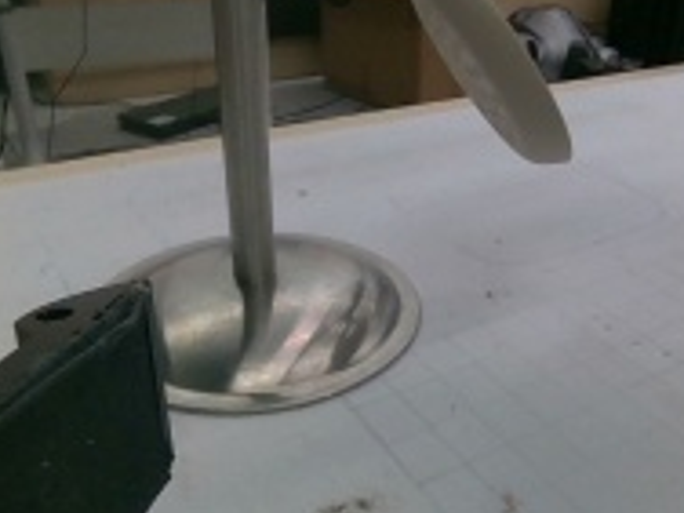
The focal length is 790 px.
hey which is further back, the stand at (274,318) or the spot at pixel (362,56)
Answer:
I think the spot at pixel (362,56).
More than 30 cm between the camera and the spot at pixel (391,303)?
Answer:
Yes
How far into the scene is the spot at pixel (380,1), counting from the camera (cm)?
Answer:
It's 245.7 cm away.
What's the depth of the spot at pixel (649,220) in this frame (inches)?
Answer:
Approximately 18.2 in.
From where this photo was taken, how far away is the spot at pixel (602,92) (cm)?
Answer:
About 69.9 cm from the camera.
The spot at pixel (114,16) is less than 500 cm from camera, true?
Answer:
Yes
